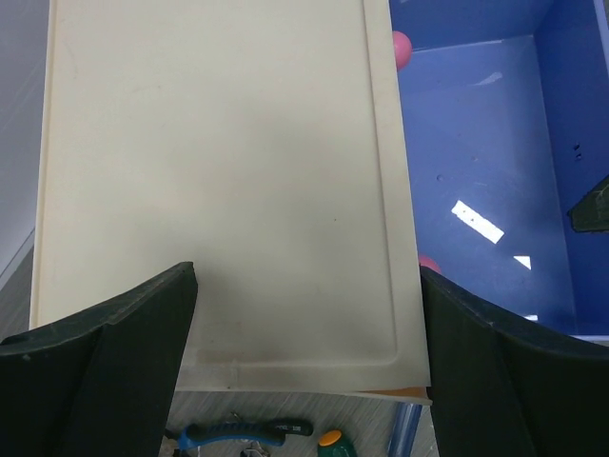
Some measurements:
Please compare pixel (422,420) and pixel (164,78) and say which is nearer to the camera.
pixel (164,78)
Is pixel (362,309) more remote from the camera than pixel (201,52)?
no
How far away does pixel (45,237) sit from the point where this was shot? Roughly is fine.
160mm
Give an estimate of the distance between pixel (362,309) and pixel (422,420). Roughly is fine.
265mm
How much distance lies between pixel (201,52) and pixel (285,268), point to point? Roughly is fine.
99mm
Can you measure pixel (45,237) to pixel (232,112)? Roughly is fine.
98mm
Quick one: depth of pixel (285,268)? Roughly is fine.
138mm
